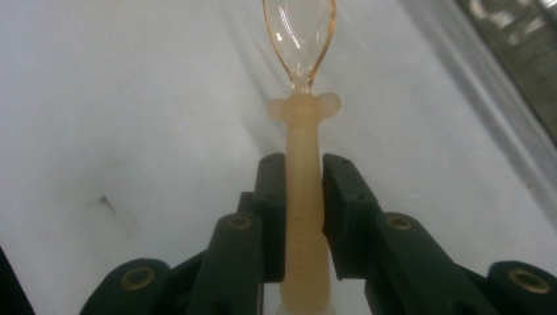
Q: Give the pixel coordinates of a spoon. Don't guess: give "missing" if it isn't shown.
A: [301, 118]
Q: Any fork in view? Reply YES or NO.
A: NO
